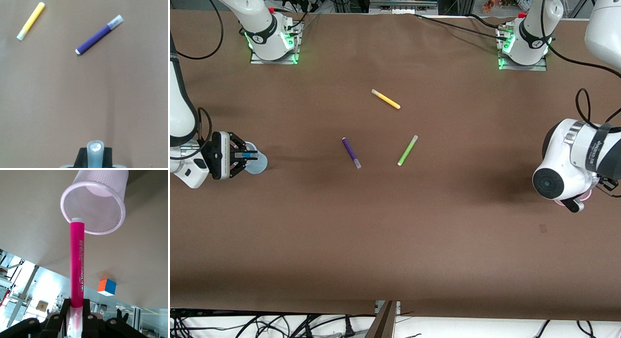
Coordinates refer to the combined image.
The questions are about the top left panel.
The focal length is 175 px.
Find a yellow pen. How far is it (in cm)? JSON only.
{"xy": [30, 20], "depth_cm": 51.6}
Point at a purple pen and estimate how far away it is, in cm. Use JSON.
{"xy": [98, 34], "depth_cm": 40.1}
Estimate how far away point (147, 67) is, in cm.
34.3
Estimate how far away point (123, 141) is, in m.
0.318
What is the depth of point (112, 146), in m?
0.323
